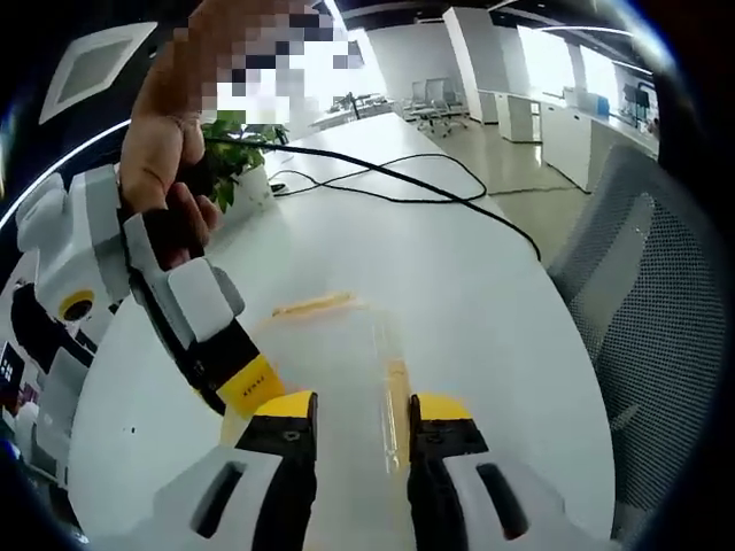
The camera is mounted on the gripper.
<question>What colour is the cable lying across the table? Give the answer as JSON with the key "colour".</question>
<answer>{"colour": "black"}</answer>
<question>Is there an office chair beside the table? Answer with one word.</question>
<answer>Yes</answer>
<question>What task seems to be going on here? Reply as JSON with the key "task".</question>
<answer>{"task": "handling a clear, flat object with yellowish edges on a table using grippers"}</answer>
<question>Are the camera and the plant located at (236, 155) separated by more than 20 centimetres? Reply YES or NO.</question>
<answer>YES</answer>
